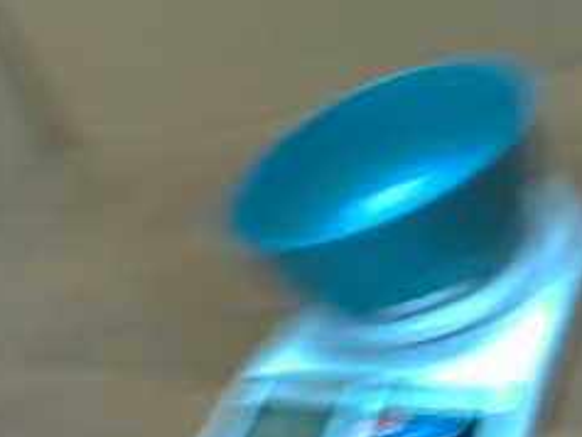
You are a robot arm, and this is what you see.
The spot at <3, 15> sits 104 cm from the camera.
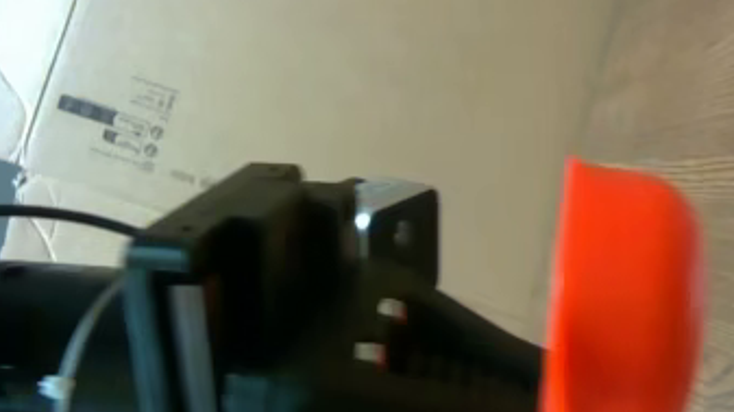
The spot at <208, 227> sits 14 cm from the camera.
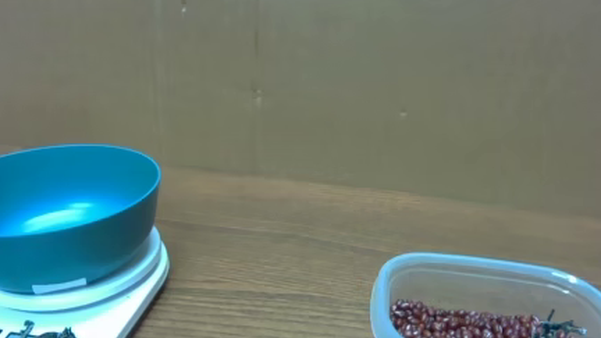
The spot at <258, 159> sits 65 cm from the camera.
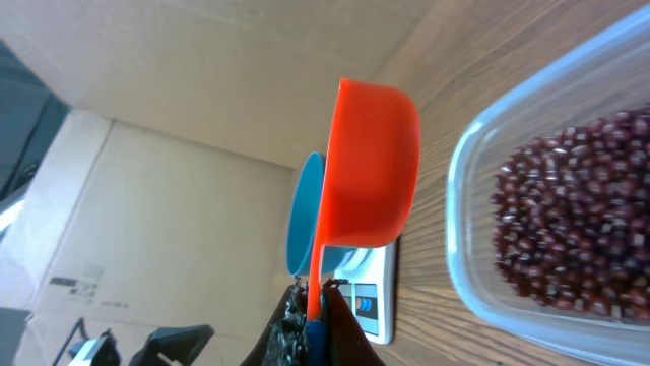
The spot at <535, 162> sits 18 cm from the camera.
